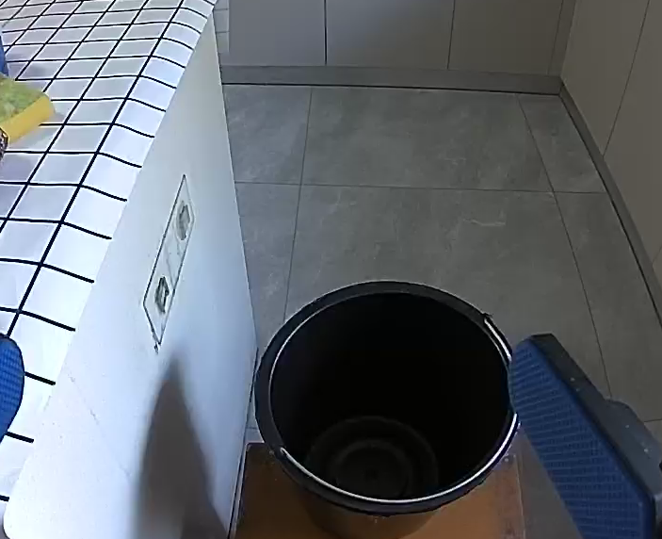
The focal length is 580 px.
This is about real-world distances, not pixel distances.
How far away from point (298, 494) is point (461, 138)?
1.423 meters

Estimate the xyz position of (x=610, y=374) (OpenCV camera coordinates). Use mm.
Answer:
(668, 271, 1261)

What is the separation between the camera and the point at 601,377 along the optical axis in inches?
49.63

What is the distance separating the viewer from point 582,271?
1466mm

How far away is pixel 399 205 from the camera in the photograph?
63.98 inches

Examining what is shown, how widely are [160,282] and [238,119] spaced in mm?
1424

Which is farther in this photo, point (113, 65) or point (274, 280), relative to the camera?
point (274, 280)

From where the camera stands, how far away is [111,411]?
43.9 centimetres

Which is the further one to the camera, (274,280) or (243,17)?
(243,17)

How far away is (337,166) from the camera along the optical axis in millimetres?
1731

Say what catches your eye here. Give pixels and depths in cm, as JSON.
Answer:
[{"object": "black bucket", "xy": [388, 407], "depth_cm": 70.9}]

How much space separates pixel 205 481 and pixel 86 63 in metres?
0.618

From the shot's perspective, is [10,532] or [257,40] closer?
[10,532]

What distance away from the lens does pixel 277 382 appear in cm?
53.5

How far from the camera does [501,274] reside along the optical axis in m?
1.463

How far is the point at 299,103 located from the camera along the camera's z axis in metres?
1.954

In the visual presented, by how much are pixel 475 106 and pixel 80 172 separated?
5.835 feet

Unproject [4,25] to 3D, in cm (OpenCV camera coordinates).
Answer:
(-39.7, -28.7, 57.8)
